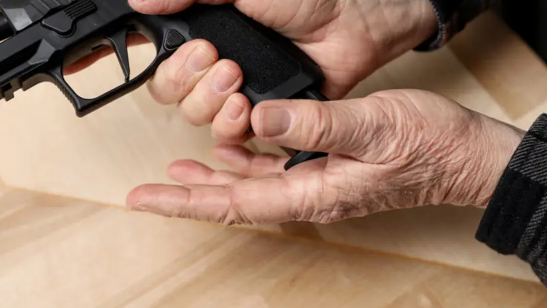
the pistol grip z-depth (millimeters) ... 573
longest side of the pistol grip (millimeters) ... 106
